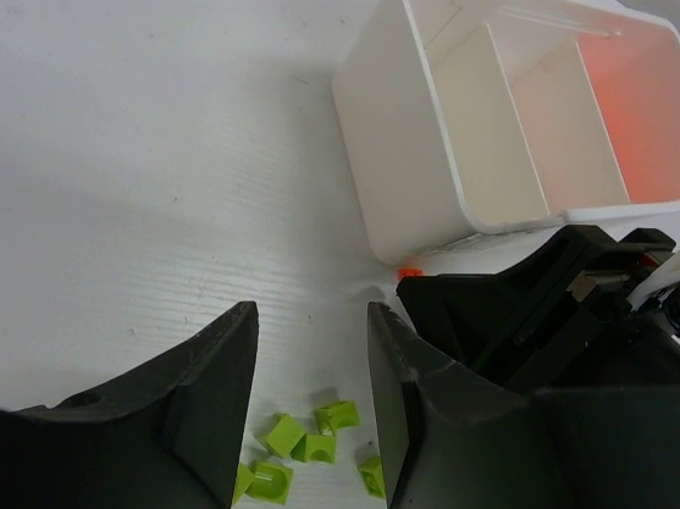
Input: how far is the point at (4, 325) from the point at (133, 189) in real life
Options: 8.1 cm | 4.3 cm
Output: 8.1 cm
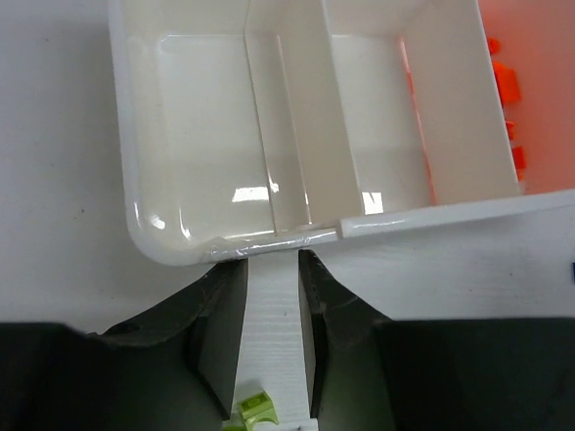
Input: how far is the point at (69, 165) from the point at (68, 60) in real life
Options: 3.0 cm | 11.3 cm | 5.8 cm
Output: 5.8 cm
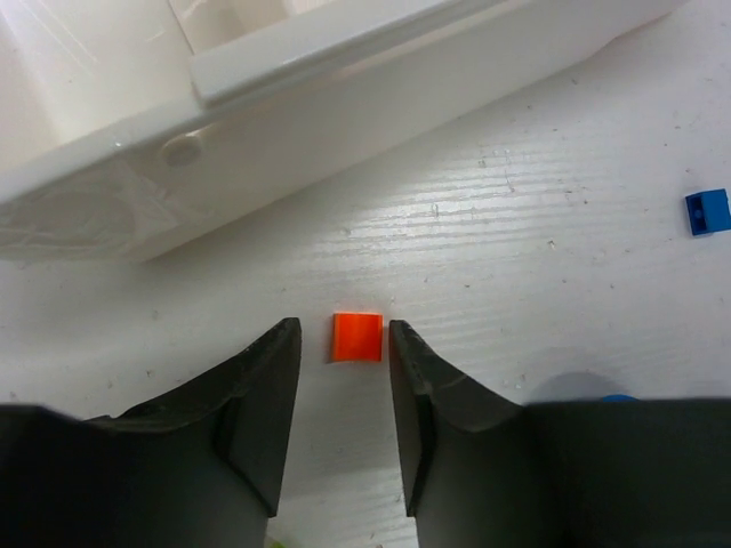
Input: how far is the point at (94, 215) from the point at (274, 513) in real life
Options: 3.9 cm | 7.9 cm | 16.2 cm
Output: 7.9 cm
